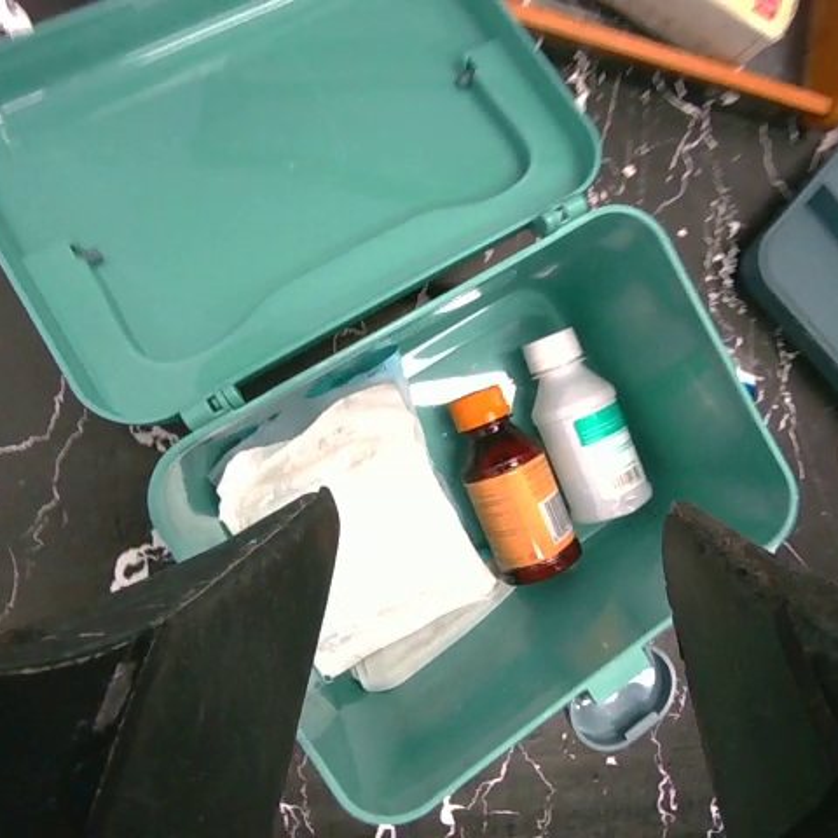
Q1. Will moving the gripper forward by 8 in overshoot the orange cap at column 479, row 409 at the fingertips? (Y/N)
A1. Y

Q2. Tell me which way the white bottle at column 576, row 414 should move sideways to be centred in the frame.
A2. left

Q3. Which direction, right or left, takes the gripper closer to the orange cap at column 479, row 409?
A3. left

